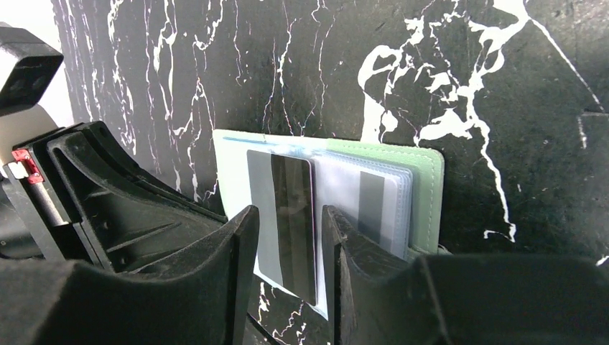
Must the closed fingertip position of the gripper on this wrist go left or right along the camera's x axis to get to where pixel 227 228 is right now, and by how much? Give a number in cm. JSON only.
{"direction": "left", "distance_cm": 2.0}

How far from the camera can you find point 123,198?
0.193 meters

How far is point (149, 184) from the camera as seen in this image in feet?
0.713

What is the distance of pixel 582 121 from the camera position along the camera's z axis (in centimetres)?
9.1

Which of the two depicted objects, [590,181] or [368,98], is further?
[368,98]

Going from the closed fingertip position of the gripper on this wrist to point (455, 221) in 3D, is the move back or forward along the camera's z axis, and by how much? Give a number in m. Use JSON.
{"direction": "back", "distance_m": 0.026}

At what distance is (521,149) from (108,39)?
0.394m

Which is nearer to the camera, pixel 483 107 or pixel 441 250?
pixel 483 107

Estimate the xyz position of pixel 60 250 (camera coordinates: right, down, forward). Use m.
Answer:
(-0.146, 0.045, 0.184)

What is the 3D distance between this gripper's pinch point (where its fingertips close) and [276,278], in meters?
0.068

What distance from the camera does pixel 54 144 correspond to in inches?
6.78

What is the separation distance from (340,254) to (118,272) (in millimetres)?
175

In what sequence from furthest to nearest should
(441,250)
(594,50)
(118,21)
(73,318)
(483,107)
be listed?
(118,21) > (441,250) > (483,107) > (594,50) > (73,318)

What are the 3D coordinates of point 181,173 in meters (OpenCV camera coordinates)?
(-0.114, -0.002, 0.286)

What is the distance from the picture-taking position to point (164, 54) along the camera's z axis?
0.840 feet

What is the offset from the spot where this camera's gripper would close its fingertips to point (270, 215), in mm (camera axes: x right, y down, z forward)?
(-13, 6, 37)

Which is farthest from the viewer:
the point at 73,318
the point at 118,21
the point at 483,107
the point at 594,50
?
the point at 118,21

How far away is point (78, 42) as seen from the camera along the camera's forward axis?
41.3 centimetres

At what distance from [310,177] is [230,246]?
0.223ft

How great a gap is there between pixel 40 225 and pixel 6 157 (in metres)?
0.041

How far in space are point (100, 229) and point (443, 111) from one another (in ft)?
0.668

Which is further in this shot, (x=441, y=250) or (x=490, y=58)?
(x=441, y=250)

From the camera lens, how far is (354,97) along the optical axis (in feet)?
0.467

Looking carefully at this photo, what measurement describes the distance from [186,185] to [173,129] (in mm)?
52

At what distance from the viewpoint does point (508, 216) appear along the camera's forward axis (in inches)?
4.34

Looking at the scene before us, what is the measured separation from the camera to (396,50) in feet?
0.407

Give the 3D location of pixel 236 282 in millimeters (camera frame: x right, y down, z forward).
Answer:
(-22, 35, 100)
